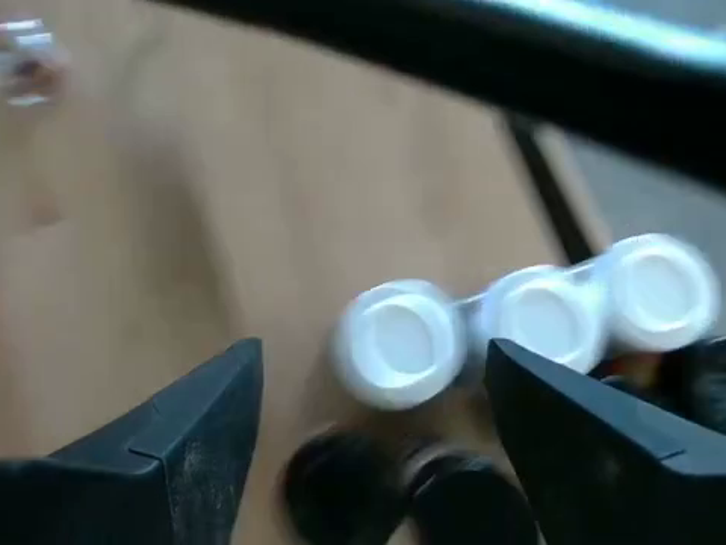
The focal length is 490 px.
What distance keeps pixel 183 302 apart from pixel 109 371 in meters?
0.07

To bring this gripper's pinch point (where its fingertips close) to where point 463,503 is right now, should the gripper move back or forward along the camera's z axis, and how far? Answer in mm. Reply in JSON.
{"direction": "forward", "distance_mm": 60}

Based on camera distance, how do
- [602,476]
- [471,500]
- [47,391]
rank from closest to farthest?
[602,476] < [471,500] < [47,391]

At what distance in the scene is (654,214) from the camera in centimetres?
120.8

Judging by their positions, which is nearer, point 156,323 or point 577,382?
point 577,382

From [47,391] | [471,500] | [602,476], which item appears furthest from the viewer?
[47,391]

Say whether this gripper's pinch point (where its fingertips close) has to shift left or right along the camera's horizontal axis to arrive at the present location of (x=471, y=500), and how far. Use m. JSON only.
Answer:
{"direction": "right", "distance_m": 0.033}

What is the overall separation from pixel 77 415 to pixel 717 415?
0.34 meters

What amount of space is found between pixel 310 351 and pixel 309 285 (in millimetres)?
39

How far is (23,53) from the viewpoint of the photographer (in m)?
0.31

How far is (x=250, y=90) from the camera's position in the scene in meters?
0.32

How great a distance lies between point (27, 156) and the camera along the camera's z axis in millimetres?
340

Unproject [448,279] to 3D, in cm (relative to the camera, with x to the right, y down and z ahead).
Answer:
(5.1, 0.4, 29.9)

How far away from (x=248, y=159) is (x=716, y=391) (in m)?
0.26

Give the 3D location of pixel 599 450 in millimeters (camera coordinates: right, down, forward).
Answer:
(33, 25, 70)

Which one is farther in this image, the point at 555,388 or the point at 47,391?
the point at 47,391

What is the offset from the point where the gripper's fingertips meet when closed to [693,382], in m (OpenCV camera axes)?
(0.118, 0.021, 0.078)

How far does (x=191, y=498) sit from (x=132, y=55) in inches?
15.42

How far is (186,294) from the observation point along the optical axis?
328 millimetres

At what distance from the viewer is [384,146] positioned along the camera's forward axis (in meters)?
0.32

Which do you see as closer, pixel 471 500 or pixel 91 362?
pixel 471 500

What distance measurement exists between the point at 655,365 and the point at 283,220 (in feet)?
0.67

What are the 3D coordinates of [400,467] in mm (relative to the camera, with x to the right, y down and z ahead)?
(13, 71, 178)

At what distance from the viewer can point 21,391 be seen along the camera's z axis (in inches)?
12.00

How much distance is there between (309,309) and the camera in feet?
0.94

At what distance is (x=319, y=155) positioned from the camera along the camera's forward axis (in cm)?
31.1

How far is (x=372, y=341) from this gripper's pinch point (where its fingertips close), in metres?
0.07
